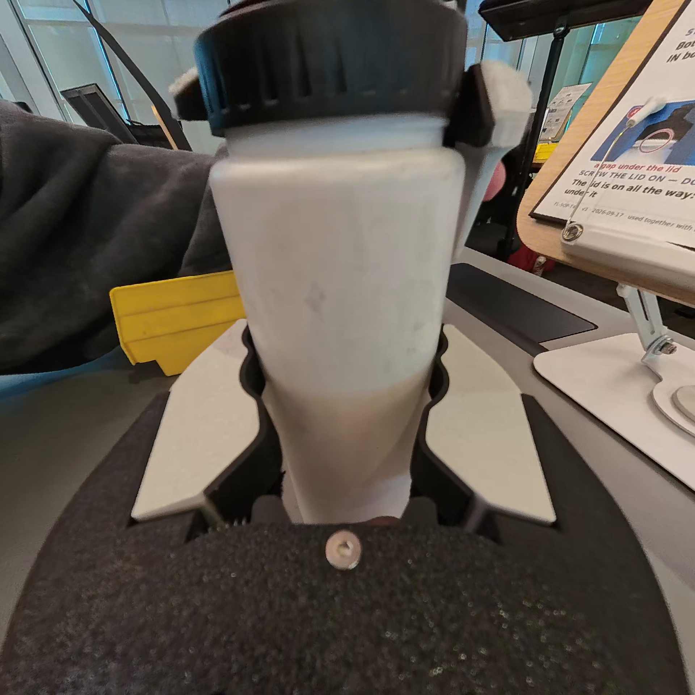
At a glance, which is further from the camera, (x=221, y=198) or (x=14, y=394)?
(x=14, y=394)

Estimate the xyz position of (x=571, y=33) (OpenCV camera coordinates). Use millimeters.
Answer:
(3169, -4443, 4121)

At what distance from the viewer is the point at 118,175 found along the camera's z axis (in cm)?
24.1

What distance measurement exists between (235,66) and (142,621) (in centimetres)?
9.2

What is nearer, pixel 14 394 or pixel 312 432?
pixel 312 432

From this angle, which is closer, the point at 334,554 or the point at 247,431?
the point at 334,554

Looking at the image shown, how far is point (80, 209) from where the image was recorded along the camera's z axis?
240 mm

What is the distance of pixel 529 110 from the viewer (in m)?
0.067

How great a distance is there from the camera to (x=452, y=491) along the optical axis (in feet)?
0.215

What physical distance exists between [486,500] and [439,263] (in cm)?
5.6

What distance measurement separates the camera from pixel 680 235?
0.522 ft

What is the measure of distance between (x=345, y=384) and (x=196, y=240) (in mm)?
236

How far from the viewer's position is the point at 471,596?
0.145 feet

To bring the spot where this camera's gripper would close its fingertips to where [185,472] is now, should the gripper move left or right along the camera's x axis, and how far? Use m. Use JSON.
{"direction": "left", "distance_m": 0.035}

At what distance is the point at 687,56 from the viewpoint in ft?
0.586

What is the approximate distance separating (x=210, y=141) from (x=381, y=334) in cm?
502.7

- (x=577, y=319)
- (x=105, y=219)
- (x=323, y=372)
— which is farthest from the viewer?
(x=577, y=319)

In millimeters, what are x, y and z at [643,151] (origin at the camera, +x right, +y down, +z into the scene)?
(187, -124, 185)

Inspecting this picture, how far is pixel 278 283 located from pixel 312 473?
0.264 ft

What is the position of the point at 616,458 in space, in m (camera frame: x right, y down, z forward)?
(0.188, 0.077, 0.204)

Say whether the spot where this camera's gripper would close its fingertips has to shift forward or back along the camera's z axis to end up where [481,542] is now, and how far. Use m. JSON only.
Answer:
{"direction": "back", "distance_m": 0.093}

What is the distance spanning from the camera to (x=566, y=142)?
23.1cm

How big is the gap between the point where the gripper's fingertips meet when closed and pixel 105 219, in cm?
24.8

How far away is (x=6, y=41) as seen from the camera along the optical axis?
9.964ft

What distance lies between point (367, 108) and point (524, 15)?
1.021 m

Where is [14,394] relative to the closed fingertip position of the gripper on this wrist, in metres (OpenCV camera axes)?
(-0.325, 0.056, 0.142)

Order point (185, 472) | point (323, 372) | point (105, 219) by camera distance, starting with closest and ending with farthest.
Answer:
point (185, 472), point (323, 372), point (105, 219)
